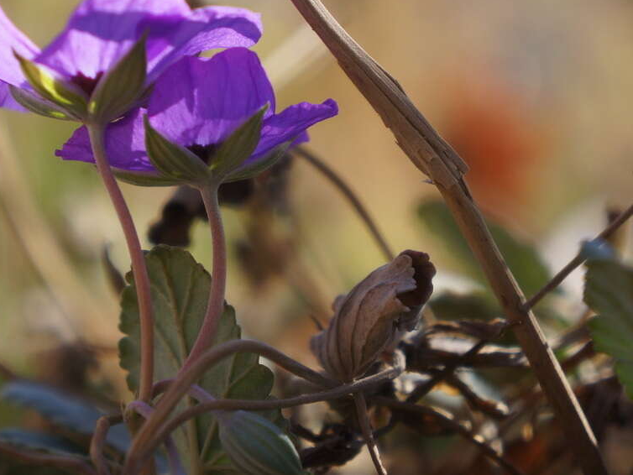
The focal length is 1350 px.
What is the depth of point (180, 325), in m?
0.108
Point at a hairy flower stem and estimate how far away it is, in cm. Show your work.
Location: (135, 258)
Opposite edges: (96, 123), (149, 400)
Size in pixels = √((149 - 96)² + (400 - 123)²) = 282 px
Physical size ≈ 2.1 cm
Depth = focal length × physical size / size in pixels = 1350 × 2.1 / 282 = 10.1 cm
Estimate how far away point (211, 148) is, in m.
0.103
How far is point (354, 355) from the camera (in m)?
0.100
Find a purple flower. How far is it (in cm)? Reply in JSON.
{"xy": [78, 40], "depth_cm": 9.9}
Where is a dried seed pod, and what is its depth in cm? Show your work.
Location: (374, 315)
Opposite edges: (326, 370), (429, 256)
Size in pixels = √((429 - 326)² + (370 - 256)²) = 154 px
Physical size ≈ 1.1 cm
Depth = focal length × physical size / size in pixels = 1350 × 1.1 / 154 = 9.6 cm
